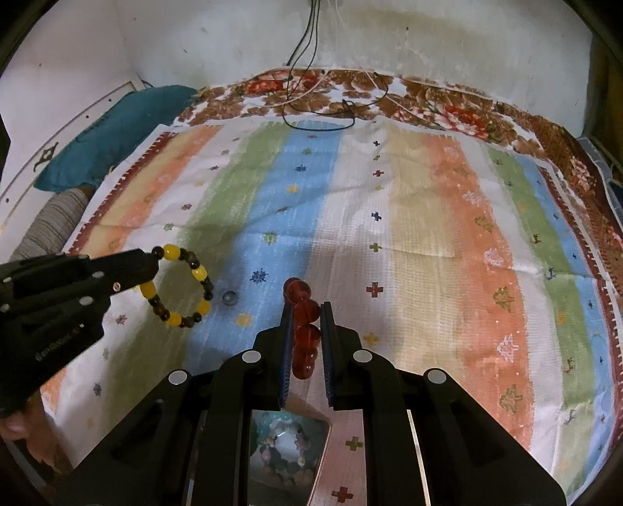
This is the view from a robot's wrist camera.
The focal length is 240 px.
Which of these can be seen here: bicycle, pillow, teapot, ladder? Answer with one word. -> Pillow
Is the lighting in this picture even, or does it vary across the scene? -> It varies, with brighter patches on the striped fabric and darker areas around the edges.
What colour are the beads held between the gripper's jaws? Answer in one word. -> Red
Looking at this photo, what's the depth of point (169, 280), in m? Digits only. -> 0.291
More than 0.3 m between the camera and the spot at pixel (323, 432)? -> No
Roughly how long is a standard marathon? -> About 42.2 kilometres
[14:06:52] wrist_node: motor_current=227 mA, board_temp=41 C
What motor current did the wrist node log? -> 227 mA
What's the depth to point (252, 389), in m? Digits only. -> 0.066
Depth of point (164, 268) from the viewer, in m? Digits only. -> 0.303
